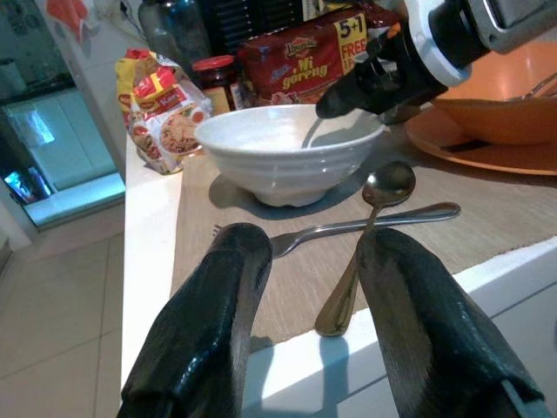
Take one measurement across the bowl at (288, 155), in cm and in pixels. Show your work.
Real size ~ 12.7 cm
Edges: (209, 155), (367, 155)
Size in the image = 367 - 209 = 158 px
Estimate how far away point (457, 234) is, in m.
0.24
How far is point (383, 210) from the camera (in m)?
0.29
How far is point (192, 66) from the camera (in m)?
0.52
